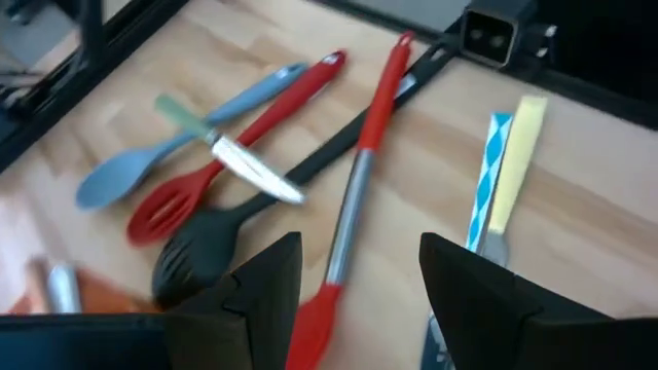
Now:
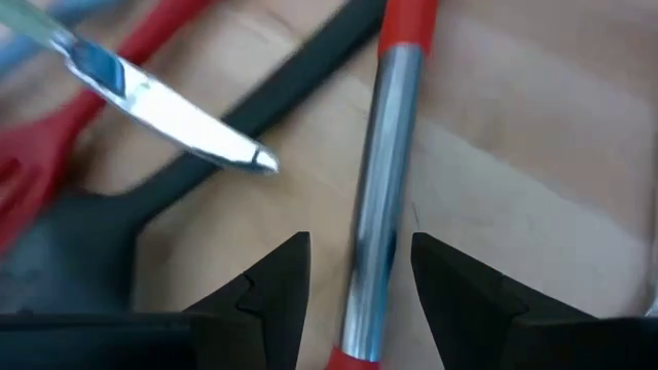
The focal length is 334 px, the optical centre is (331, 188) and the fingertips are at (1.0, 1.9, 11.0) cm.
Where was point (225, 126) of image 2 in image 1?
[282, 179]
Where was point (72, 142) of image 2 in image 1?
[207, 184]
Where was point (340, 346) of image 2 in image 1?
[325, 278]
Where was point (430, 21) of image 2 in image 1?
[379, 139]
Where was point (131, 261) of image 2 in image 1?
[235, 239]
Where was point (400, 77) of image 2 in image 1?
[363, 162]
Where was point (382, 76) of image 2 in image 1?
[356, 161]
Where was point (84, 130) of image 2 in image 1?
[213, 178]
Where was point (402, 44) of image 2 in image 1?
[365, 148]
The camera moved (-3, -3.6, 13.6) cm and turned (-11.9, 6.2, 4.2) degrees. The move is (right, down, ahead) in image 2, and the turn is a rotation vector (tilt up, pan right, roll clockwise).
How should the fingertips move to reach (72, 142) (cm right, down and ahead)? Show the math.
Match in image 1: (207, 184)
Lens distortion: small
With the camera's turn undone = (207, 184) rotated by (11.9, -6.2, -4.2) degrees = (158, 123)
Parallax in x = 158 - 72 = 86 px
Pixels from centre = 158 - 331 = -173 px
Depth = (focal length × move right - pixels from centre × move ahead) / parallax = (334 × (-3) - (-173) × 13.6) / 86 = (-1002 - (-2352.8)) / 86 = 1350.8 / 86 = 15.7 cm
Right of the camera ≈ -12.4 cm
Down from the camera ≈ -2.2 cm
Offset = (right, down, depth) - fingertips = (-12.4, -2.2, 15.7) - (1.0, 1.9, 11.0) = (-13.4, -4.1, 4.7) cm
Between the fingers? no
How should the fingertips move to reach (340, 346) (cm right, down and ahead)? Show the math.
Match in image 1: (325, 278)
Lens distortion: small
With the camera's turn undone = (325, 278) rotated by (11.9, -6.2, -4.2) degrees = (293, 208)
Parallax in y = 208 - 346 = -138 px
Pixels from centre = 208 - 188 = 20 px
Depth = (focal length × move down - pixels from centre × move ahead) / parallax = (334 × (-3.6) - 20 × 13.6) / (-138) = (-1202.4 - 272) / (-138) = -1474.4 / (-138) = 10.7 cm
Right of the camera = (x - centre x) × depth / focal length = (340 - 331) × 10.7 / 334 = 0.3 cm
Down from the camera = (y - centre y) × depth / focal length = (346 - 188) × 10.7 / 334 = 5.1 cm
Offset = (right, down, depth) - fingertips = (0.3, 5.1, 10.7) - (1.0, 1.9, 11.0) = (-0.7, 3.2, -0.3) cm
Between the fingers? no
